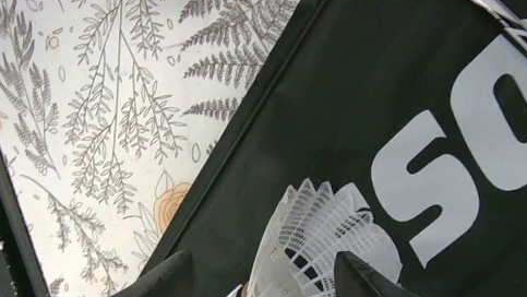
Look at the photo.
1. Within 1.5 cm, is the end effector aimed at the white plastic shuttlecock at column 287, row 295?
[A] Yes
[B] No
B
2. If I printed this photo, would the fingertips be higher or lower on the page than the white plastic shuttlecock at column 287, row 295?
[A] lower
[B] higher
B
